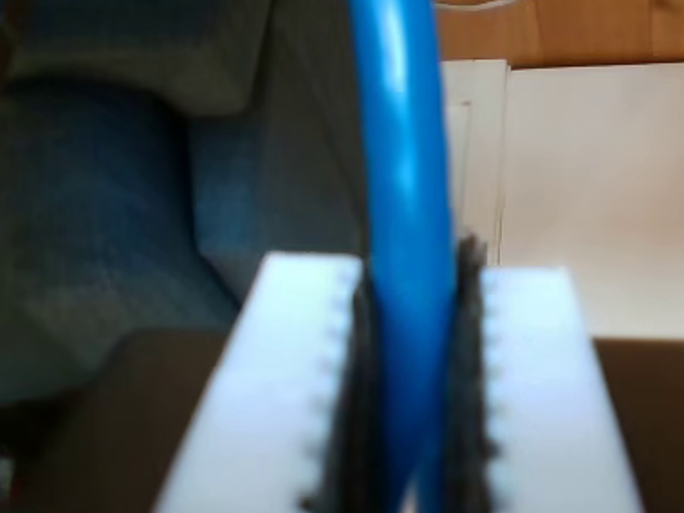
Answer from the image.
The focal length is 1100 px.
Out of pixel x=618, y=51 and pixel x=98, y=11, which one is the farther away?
Pixel x=618, y=51

